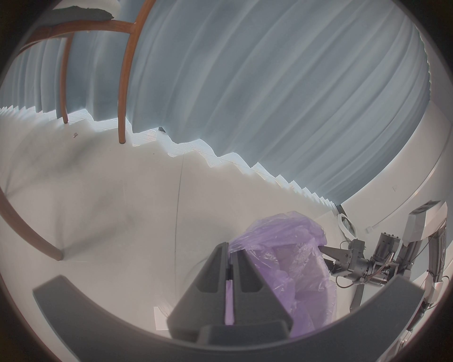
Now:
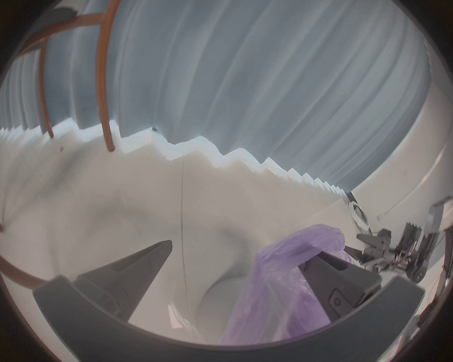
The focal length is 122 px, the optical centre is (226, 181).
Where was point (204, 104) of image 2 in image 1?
[206, 113]
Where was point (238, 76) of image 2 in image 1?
[236, 91]
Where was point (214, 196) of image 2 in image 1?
[206, 189]
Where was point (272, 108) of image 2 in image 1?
[264, 120]
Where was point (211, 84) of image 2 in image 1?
[213, 96]
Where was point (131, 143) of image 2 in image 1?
[139, 138]
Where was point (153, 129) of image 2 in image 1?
[160, 129]
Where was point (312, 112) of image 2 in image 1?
[300, 126]
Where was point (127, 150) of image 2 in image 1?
[135, 144]
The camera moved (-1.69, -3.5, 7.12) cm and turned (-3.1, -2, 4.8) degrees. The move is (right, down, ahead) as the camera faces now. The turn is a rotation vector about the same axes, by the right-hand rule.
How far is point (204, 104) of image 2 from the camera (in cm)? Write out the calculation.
Match in image 1: (206, 113)
Lens distortion: too large to triangulate
Estimated depth ≈ 37.6 cm
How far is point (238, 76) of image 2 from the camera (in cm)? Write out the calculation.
Match in image 1: (236, 91)
Lens distortion: too large to triangulate
Estimated depth ≈ 31.6 cm
